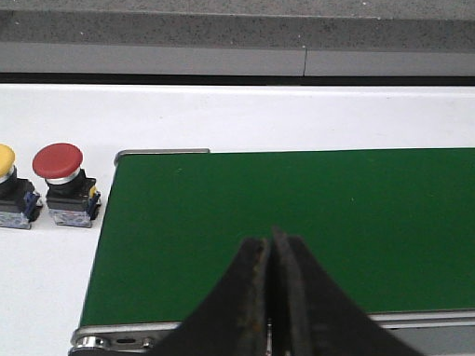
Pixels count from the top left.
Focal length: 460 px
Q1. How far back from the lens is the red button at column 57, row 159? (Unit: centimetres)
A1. Maybe 37.6 centimetres.

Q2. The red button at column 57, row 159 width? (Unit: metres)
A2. The red button at column 57, row 159: about 0.038 metres.

